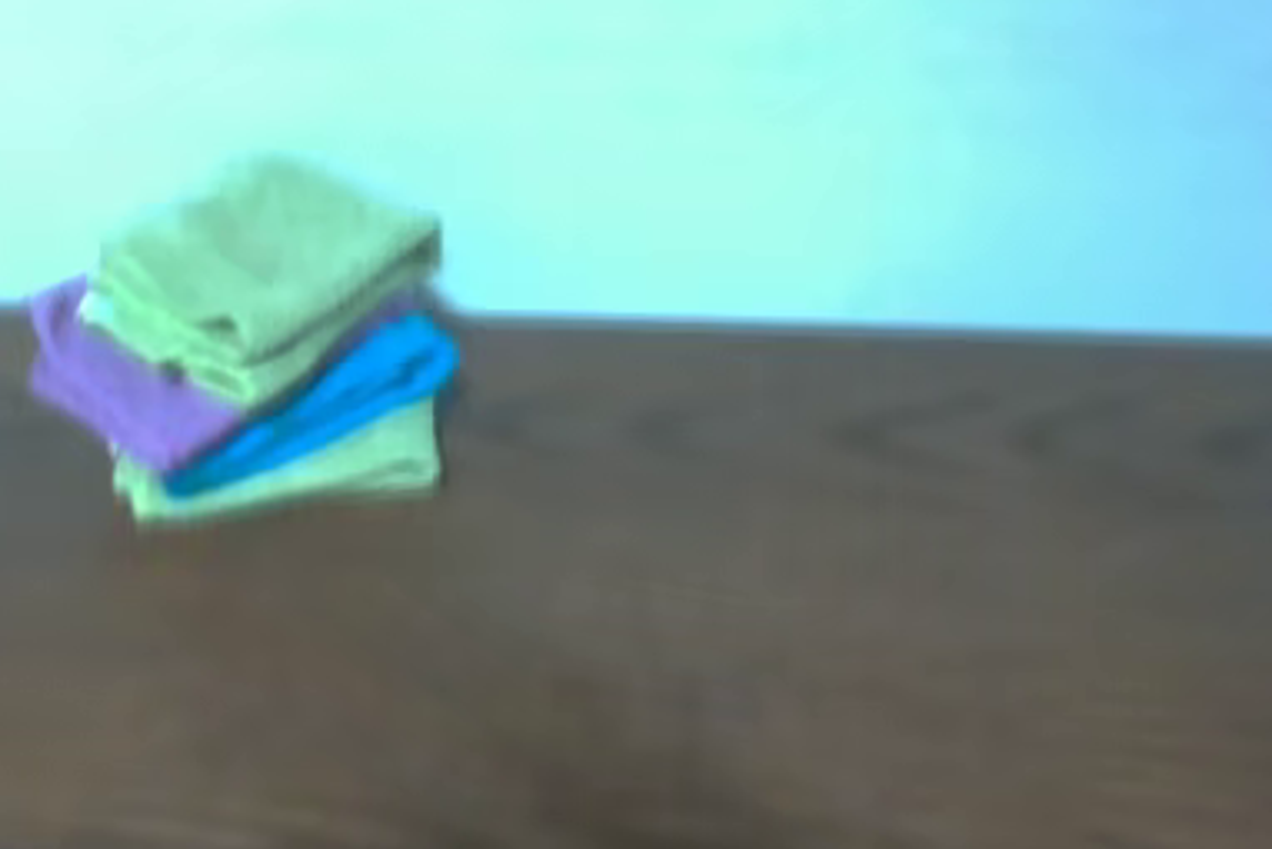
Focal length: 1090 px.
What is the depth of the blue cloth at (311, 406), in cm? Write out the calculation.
Real size ≈ 15.1 cm
Edges: (163, 481), (446, 340)
Apparent size = sqrt((446 - 163)^2 + (481 - 340)^2) = 316 px
Distance from the camera = focal length * real size / apparent size = 1090 * 15.1 / 316 = 52.1 cm
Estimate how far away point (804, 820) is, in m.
0.408
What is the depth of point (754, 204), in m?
0.638
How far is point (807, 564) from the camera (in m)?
0.506
